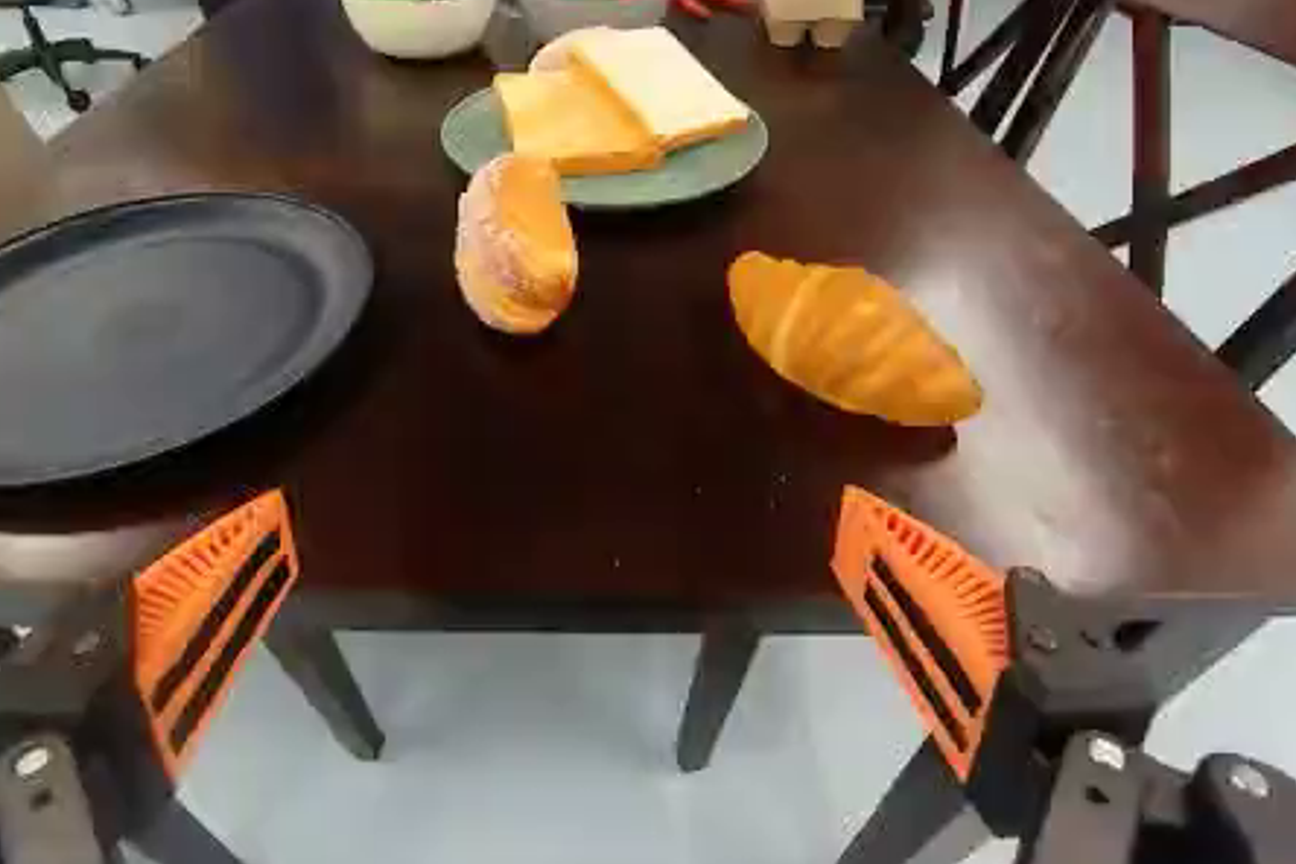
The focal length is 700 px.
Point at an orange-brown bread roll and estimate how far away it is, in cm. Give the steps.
Position in the image: (518, 243)
Edges: (455, 254), (573, 235)
Size in the image = √((573 - 455)² + (254 - 235)²) = 120 px
Physical size ≈ 6.5 cm
Depth = focal length · physical size / size in the image = 700 · 6.5 / 120 = 37.9 cm
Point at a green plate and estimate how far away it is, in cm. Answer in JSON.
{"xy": [626, 191], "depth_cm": 50.2}
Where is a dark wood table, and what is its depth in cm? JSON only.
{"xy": [567, 521], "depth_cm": 29.4}
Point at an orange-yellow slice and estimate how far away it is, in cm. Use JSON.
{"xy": [576, 126], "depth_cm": 52.5}
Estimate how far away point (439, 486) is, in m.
0.308
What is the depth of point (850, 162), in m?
0.547
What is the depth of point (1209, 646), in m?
0.298
